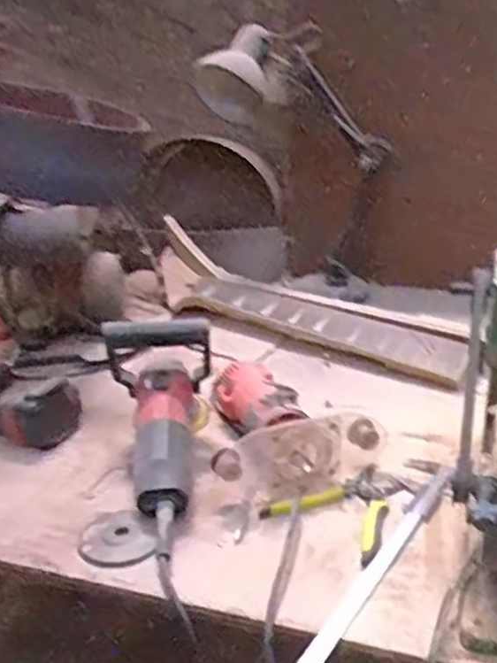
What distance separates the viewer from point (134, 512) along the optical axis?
30.00 inches

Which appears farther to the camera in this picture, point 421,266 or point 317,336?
point 421,266

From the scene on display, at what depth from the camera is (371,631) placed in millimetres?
589

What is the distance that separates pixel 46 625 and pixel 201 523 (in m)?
0.783

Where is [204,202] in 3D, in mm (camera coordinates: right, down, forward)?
(-80, -242, 1441)

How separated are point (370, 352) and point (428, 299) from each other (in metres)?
0.291

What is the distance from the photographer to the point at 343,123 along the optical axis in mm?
1262

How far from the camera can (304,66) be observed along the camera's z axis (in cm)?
121.5

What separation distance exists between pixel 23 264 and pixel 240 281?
1.201 feet

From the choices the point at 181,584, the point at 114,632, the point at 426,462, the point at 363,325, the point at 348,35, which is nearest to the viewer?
the point at 181,584

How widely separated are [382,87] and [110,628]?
1.094 meters

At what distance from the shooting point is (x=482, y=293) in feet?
2.151

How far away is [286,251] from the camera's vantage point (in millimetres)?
1419

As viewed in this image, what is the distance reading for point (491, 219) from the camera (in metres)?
1.257

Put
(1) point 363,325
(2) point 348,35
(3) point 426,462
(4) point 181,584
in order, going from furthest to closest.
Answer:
1. (2) point 348,35
2. (1) point 363,325
3. (3) point 426,462
4. (4) point 181,584

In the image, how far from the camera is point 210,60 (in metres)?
1.203

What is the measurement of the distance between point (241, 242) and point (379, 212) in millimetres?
287

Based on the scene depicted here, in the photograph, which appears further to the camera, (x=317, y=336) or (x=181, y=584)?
(x=317, y=336)

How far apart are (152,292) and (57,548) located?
677mm

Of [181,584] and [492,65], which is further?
[492,65]

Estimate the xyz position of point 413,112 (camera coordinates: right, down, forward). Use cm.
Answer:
(27.9, -35.9, 123.6)

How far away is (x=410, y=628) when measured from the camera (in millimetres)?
590

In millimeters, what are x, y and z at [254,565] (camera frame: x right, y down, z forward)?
(5, 230, 676)
